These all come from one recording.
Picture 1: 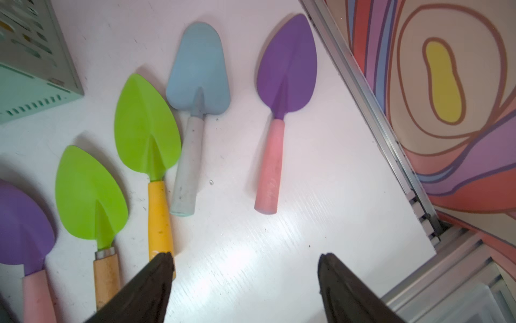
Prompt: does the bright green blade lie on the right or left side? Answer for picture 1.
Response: left

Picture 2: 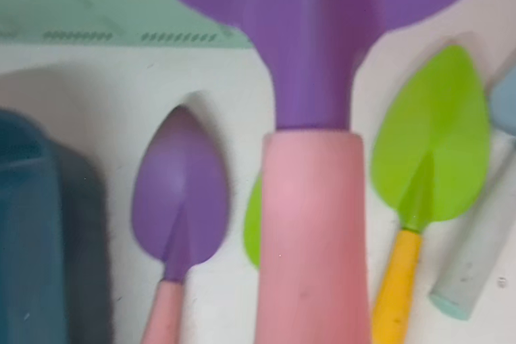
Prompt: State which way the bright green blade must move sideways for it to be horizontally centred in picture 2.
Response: left

